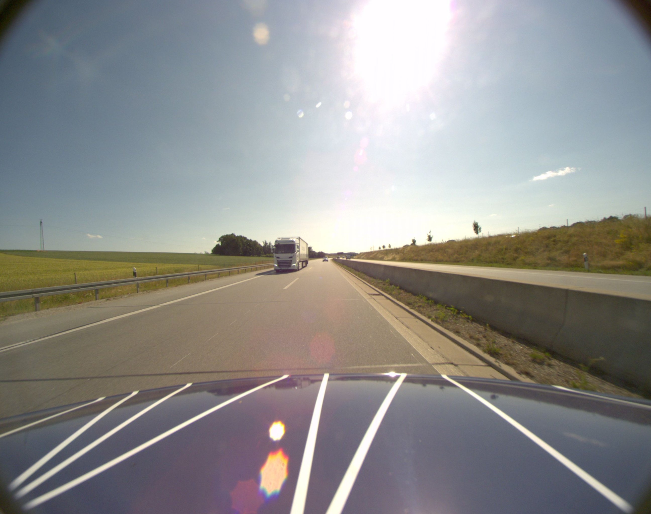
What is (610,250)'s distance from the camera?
16.2 metres

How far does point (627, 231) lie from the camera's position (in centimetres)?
1677

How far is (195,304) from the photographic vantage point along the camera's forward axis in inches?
342

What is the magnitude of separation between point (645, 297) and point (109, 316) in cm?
1591

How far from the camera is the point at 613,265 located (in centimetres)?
1477

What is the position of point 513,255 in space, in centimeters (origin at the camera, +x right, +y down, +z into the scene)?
(1930, -45, 2358)

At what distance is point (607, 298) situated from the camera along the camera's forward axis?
21.2ft

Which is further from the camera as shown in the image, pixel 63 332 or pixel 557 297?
pixel 557 297

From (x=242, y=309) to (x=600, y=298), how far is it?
10660mm

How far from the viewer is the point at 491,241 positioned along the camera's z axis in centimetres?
3070

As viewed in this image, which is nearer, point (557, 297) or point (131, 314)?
point (557, 297)

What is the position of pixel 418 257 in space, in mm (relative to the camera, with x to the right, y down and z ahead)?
(18750, -328, 46716)

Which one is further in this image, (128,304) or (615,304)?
(128,304)

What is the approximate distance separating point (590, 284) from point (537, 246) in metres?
16.9

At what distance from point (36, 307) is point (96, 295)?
2157 mm

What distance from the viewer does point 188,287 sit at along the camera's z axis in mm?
13790

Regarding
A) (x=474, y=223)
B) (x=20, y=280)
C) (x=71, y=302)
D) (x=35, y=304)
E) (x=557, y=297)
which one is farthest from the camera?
(x=474, y=223)

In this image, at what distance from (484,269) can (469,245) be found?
18.6 meters

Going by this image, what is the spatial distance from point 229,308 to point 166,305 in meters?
2.91

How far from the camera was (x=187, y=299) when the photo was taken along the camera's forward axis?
974 cm

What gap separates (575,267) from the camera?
674 inches

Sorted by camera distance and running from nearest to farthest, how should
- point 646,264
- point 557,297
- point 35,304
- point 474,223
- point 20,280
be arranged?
point 557,297 < point 35,304 < point 646,264 < point 20,280 < point 474,223

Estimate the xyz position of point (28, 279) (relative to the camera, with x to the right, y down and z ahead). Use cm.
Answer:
(-2659, 175, 2036)
